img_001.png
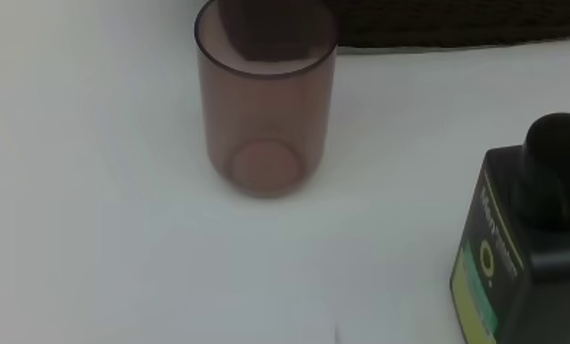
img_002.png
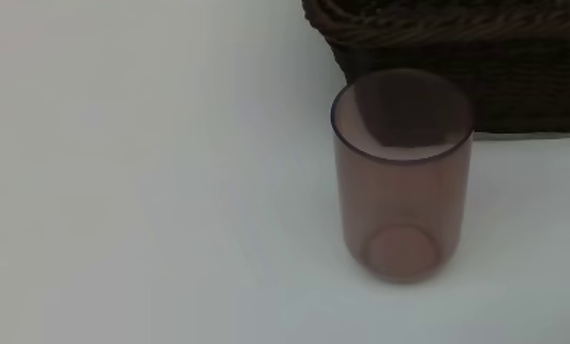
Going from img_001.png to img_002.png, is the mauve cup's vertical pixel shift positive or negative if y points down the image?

positive

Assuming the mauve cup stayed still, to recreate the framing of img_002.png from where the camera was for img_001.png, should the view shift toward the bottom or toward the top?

toward the top

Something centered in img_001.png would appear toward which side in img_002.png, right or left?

right

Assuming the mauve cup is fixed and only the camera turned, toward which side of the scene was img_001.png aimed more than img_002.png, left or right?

right

